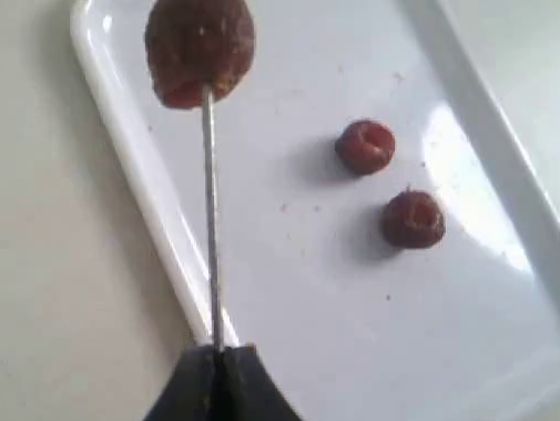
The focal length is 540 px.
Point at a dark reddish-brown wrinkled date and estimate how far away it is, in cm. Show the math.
Pixel: (197, 39)
Edge pixels: (148, 54), (253, 54)
Size in the image = 253 − 148 = 105 px
Actual size ≈ 2.1 cm
Depth = focal length × actual size ÷ size in the image = 540 × 2.1 ÷ 105 = 10.8 cm
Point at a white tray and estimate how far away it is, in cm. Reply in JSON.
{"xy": [407, 354], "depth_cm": 24.7}
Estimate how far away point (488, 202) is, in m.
0.28
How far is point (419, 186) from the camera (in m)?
0.27
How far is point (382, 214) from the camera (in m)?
0.26
